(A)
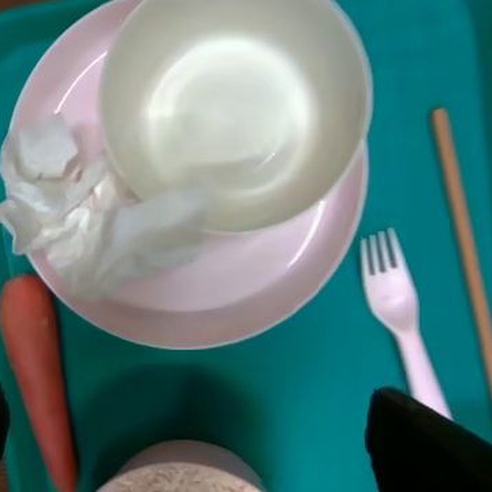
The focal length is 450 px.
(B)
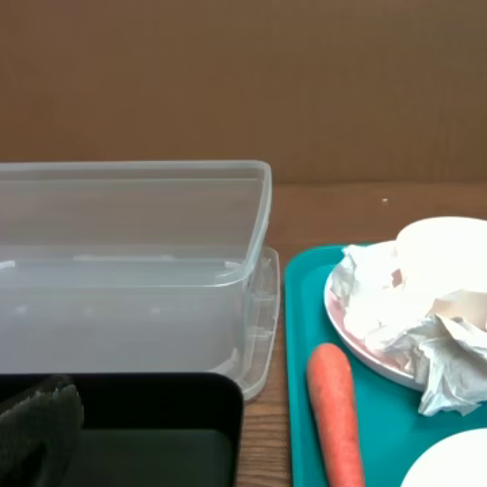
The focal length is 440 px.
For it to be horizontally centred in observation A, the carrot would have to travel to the right.
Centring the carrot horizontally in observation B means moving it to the left.
